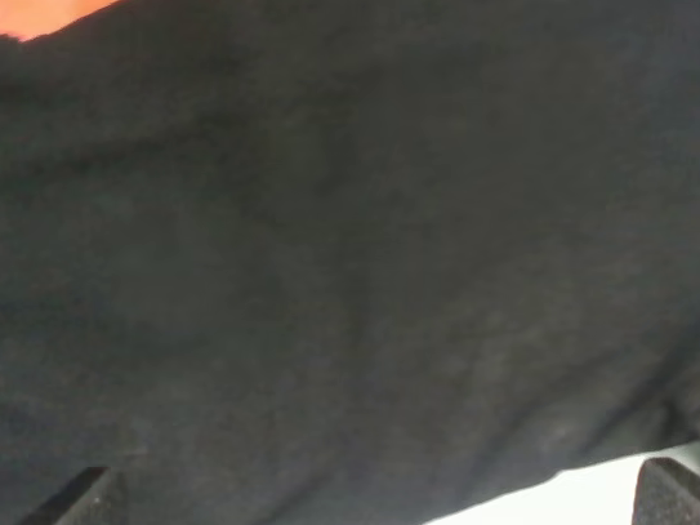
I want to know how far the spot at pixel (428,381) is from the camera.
The spot at pixel (428,381) appears at a camera distance of 164 mm.

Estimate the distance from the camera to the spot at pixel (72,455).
Looking through the camera, the spot at pixel (72,455) is about 159 mm away.

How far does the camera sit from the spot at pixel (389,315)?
The picture puts the spot at pixel (389,315) at a depth of 161 mm.

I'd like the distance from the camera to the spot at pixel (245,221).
From the viewpoint of this photo, the spot at pixel (245,221) is 154 mm away.

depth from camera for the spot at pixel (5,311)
The camera sees the spot at pixel (5,311) at a depth of 152 mm.

